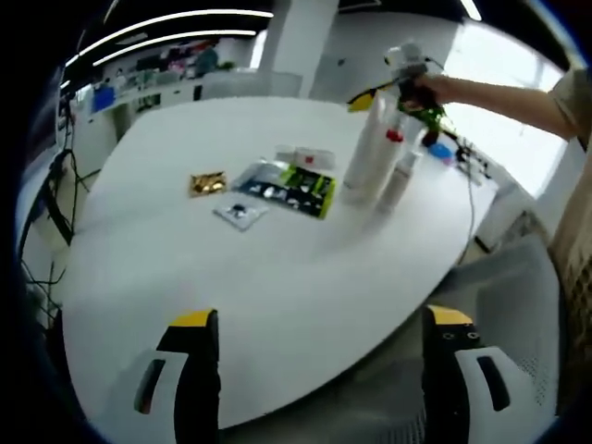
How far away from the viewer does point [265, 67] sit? 1958 millimetres
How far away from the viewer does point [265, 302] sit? 178 millimetres
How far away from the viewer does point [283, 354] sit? 146 millimetres
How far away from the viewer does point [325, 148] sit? 475 millimetres
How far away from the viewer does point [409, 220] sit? 333 millimetres
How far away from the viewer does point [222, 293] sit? 173 millimetres
